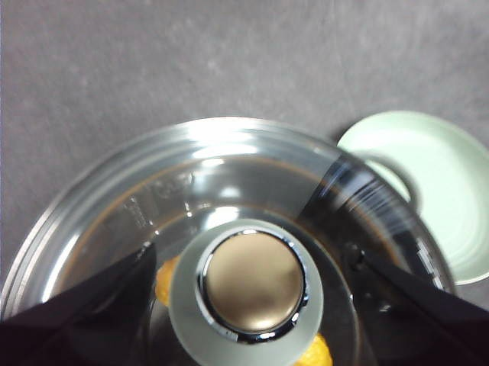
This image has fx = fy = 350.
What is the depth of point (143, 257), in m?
0.116
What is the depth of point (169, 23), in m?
0.484
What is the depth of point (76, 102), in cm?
40.6
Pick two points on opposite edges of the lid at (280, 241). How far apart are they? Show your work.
True size ≈ 23.9 cm
Edges: (25, 241), (432, 241)
Size in pixels = 432 - 25 = 407 px
